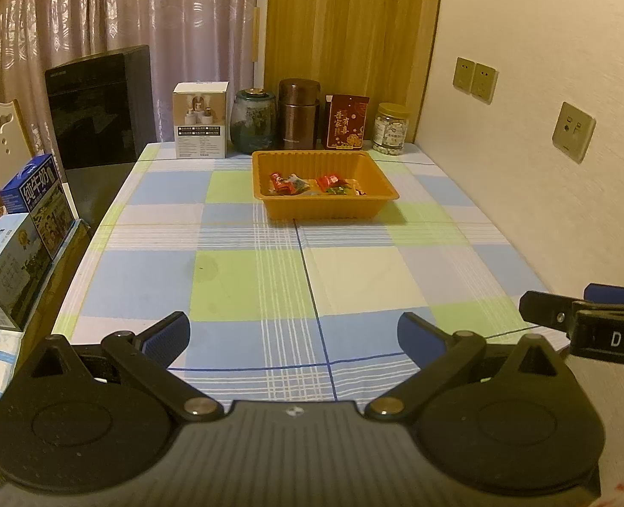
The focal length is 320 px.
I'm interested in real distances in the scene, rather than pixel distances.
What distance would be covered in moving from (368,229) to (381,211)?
3.05 inches

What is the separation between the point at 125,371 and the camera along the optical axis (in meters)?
0.070

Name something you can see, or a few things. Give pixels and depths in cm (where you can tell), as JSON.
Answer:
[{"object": "wall", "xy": [537, 138], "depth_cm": 49.4}, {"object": "glass jar", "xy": [254, 121]}, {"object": "white box", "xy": [201, 120], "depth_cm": 69.3}, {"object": "red packet", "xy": [345, 122], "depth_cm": 80.9}, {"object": "orange plastic tray", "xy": [382, 183], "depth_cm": 63.3}, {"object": "brown canister", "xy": [298, 115], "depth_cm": 76.7}]

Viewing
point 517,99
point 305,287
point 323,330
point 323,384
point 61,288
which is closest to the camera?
point 323,384

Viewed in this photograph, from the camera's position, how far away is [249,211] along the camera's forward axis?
2.006ft

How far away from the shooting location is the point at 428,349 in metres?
0.109

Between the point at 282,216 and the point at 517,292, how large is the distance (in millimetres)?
469

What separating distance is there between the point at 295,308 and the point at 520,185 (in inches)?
21.18

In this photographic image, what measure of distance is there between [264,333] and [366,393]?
151mm

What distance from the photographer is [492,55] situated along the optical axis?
1.830 feet

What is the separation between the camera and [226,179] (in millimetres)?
693

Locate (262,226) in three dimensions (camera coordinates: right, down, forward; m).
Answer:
(-0.091, -0.049, 0.578)

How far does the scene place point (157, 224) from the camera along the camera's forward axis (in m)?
0.543

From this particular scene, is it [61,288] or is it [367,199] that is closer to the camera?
[367,199]

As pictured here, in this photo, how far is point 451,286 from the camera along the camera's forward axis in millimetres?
501

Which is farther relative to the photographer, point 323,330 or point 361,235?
point 361,235

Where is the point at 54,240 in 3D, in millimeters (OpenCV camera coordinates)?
(-819, -28, 771)

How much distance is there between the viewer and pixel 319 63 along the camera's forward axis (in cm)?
76.9
